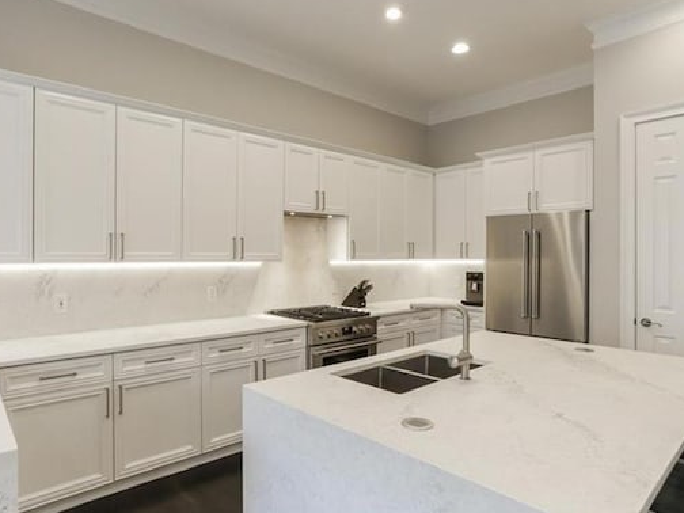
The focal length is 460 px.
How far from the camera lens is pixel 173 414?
2939 mm

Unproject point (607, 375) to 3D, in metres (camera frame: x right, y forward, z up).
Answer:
(1.20, 2.12, -0.54)

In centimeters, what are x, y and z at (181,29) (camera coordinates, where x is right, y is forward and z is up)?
(-124, 358, 175)

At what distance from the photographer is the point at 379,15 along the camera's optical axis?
3.49m

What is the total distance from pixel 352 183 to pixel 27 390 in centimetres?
307

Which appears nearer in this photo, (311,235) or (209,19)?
(209,19)

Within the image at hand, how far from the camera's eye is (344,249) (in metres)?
4.51

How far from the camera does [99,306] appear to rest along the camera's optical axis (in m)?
3.19

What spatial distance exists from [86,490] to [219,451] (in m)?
0.86

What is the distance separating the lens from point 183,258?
10.9 feet

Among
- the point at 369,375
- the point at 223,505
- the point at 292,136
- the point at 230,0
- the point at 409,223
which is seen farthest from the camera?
the point at 409,223

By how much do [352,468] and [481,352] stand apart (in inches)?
53.7

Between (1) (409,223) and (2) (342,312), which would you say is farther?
(1) (409,223)

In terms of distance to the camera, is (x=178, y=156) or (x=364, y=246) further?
(x=364, y=246)

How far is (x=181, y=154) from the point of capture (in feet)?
10.9

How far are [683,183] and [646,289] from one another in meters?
0.78

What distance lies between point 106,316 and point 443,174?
3.78 metres

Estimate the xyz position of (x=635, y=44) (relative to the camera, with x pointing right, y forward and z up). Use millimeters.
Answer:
(2175, 3510, 1573)

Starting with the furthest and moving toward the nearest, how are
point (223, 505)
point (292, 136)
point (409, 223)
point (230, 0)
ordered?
point (409, 223) > point (292, 136) > point (230, 0) > point (223, 505)

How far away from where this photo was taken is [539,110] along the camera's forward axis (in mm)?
4859

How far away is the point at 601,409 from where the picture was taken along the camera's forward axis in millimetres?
1659

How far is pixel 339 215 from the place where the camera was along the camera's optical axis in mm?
4392

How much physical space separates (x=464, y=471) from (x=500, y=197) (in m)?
3.69
